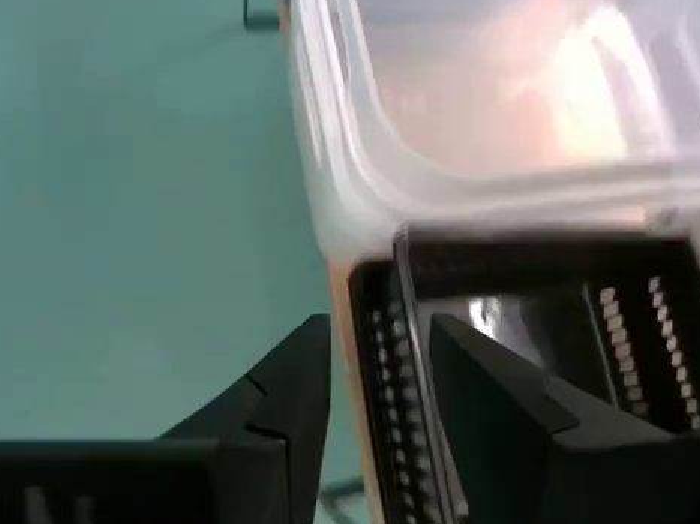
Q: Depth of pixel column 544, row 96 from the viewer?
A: 11.9 in
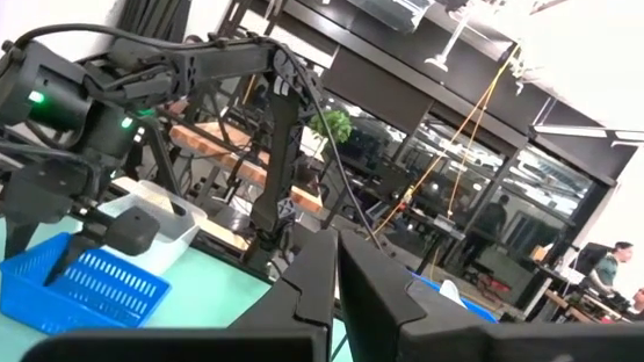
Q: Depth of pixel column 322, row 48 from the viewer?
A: 150.7 in
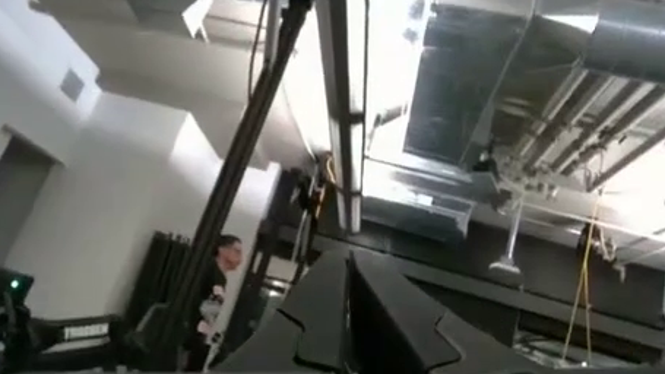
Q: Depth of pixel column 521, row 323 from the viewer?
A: 166.5 in
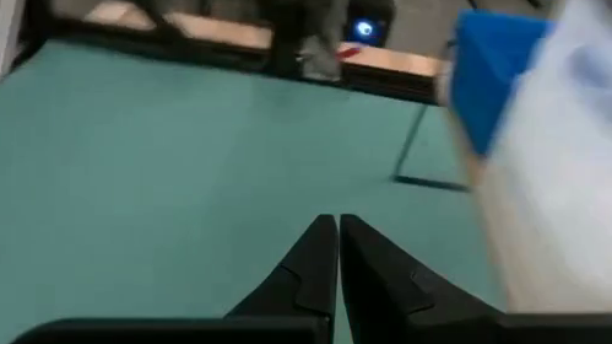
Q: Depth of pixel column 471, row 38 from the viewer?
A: 11.6 in
